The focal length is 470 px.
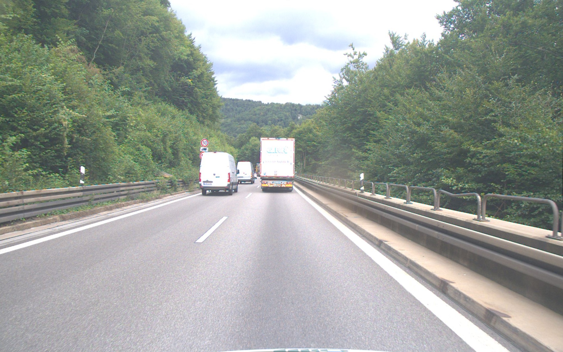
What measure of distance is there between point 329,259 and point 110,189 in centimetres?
1267

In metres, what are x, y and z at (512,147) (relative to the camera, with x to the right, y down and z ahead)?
(8.20, -0.90, 17.18)

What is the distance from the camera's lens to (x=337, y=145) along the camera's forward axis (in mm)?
59240

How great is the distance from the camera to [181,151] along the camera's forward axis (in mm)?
38349

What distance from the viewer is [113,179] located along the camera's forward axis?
20238 mm

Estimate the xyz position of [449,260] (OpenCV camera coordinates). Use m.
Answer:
(2.71, 1.38, 7.87)

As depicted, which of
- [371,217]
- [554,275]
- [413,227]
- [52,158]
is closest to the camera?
[554,275]

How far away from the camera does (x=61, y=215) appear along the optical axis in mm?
13857

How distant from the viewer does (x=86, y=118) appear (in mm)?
18146

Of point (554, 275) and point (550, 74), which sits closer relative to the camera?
point (554, 275)

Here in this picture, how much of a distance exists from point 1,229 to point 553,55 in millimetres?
22381

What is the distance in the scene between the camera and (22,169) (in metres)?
13.8

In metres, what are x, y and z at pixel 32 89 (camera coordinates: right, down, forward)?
(-8.57, -2.71, 16.02)

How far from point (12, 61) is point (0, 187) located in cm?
863

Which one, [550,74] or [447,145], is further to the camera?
[550,74]

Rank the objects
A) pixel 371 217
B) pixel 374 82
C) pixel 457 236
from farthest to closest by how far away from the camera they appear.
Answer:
1. pixel 374 82
2. pixel 371 217
3. pixel 457 236

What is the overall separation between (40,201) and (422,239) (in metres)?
10.0

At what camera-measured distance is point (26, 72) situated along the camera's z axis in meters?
16.6

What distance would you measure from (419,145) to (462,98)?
17.3ft

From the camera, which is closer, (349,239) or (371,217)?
(349,239)

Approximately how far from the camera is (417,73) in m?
49.4

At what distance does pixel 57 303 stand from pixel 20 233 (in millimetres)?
7018

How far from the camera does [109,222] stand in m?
14.4
